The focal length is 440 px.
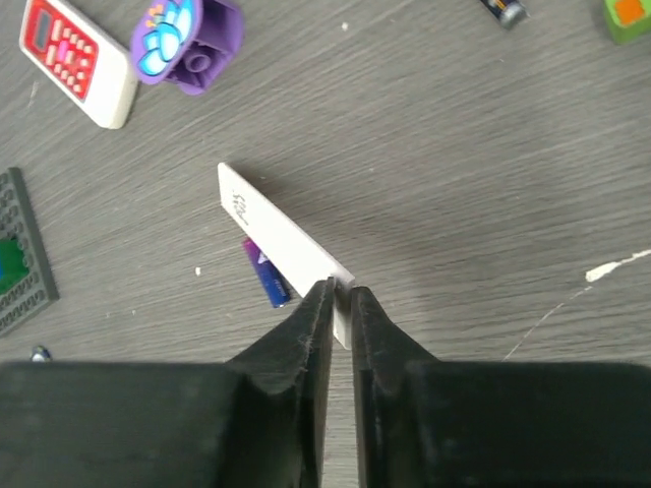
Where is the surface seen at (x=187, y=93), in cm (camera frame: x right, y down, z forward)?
(-8.7, -9.5, 28.2)

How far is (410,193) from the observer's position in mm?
208

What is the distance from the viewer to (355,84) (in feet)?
0.718

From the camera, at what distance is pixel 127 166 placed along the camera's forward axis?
32.4cm

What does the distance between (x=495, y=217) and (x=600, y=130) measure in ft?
0.168

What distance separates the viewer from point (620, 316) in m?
0.164

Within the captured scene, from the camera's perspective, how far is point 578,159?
0.167 meters

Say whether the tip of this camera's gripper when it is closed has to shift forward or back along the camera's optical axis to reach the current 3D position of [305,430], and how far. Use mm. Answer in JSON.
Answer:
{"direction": "back", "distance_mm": 65}

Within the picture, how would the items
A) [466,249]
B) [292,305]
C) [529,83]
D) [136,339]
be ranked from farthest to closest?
[136,339] → [292,305] → [466,249] → [529,83]

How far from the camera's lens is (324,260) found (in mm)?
158

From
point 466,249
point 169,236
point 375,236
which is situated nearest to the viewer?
point 466,249

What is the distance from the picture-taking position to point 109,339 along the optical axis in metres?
0.357

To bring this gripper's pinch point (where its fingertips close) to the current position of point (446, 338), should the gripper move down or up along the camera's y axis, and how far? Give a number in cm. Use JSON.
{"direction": "down", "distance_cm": 2.7}

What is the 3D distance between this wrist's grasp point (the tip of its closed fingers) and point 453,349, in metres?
0.082

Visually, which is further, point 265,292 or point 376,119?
point 265,292

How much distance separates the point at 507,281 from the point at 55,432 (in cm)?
18.3

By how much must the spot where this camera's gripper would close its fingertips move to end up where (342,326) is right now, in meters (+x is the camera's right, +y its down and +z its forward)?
(0.001, 0.011, 0.003)

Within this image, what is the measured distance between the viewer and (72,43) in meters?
0.320

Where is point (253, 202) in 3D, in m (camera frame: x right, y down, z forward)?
(-0.035, -0.020, 0.219)

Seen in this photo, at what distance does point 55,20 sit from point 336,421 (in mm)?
342

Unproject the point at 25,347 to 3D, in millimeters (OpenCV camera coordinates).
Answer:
(-289, 100, 438)

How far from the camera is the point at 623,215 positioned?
0.161 m

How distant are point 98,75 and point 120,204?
0.090 meters

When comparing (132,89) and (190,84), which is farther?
(132,89)

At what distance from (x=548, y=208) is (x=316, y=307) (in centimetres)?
11.3

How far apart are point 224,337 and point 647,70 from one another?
25.7cm
